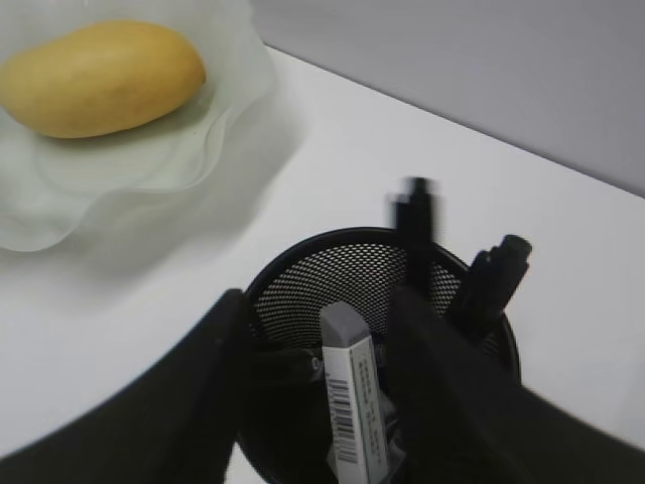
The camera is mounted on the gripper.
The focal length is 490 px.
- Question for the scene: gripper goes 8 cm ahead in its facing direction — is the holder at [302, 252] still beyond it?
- no
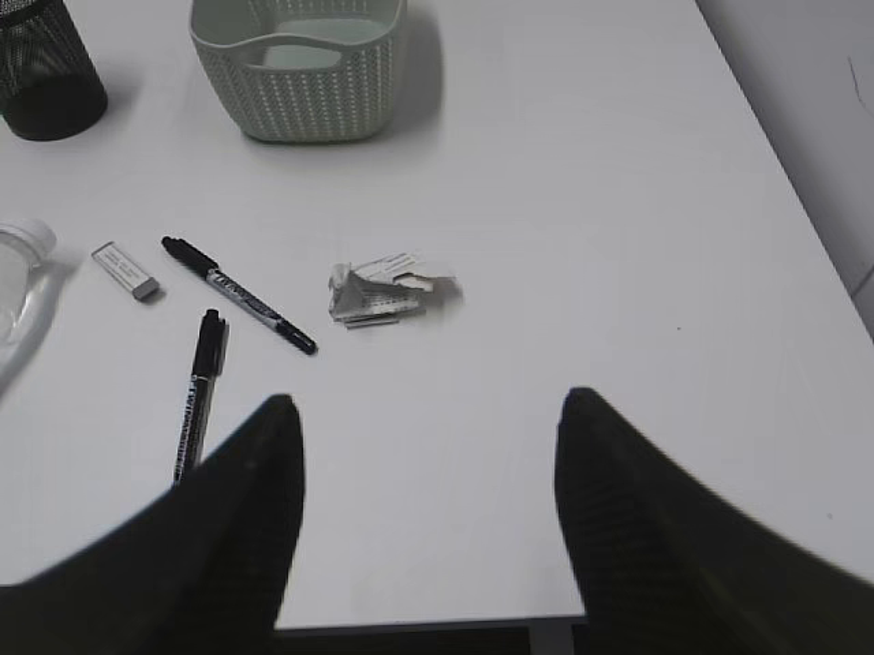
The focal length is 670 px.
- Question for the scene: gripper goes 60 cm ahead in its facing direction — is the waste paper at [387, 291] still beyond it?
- no
